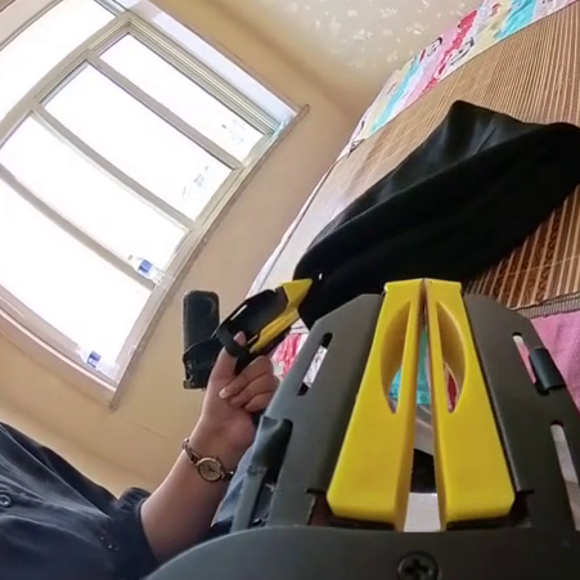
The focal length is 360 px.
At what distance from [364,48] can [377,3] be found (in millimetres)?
311

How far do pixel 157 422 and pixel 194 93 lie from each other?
1979 millimetres

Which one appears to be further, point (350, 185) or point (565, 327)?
point (350, 185)

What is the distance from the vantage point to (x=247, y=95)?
231.4cm

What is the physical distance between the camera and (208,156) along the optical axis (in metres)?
2.241

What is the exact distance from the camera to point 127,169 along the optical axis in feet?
6.758

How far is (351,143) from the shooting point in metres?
1.589

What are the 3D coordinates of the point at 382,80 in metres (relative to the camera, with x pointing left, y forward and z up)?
(-0.493, 1.983, 1.299)

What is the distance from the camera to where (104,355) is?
6.139 feet

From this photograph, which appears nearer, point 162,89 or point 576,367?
point 576,367

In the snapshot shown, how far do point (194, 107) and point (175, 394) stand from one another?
1.731 metres

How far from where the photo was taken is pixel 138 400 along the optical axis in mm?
1771

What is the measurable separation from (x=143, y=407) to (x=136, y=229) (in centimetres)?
94.4

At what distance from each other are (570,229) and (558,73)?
0.386 metres

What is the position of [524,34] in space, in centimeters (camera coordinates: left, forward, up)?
(-53.6, 65.1, 67.3)

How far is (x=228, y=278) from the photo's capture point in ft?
6.544

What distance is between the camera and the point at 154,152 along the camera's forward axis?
2129 mm

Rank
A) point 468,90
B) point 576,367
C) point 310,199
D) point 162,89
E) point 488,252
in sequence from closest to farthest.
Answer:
1. point 576,367
2. point 488,252
3. point 468,90
4. point 310,199
5. point 162,89

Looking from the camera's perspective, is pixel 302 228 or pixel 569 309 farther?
pixel 302 228

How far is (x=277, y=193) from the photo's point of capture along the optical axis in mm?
2134

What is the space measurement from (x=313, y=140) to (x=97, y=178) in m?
1.333

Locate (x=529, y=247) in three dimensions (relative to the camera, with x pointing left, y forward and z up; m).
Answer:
(-0.231, 0.299, 0.044)

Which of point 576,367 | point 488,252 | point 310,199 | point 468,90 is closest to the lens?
point 576,367
